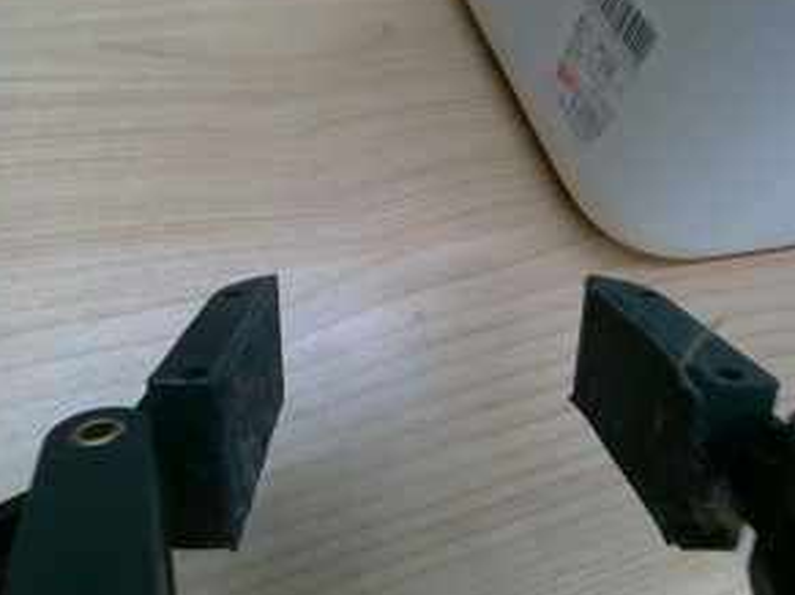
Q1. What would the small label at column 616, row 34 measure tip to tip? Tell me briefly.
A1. Around 0.034 m long.

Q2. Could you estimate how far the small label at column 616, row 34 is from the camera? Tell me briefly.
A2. Roughly 0.137 m.

